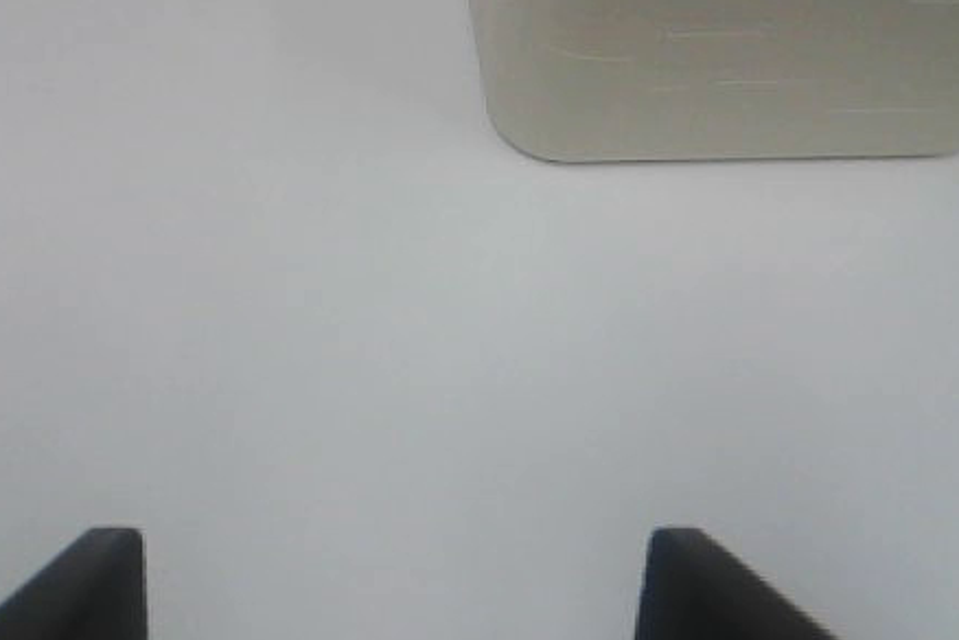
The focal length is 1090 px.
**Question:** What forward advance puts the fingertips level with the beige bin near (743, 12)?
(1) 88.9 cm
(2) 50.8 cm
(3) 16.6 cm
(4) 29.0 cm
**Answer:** 4

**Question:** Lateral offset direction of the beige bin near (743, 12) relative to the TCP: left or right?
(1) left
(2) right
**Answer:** 2

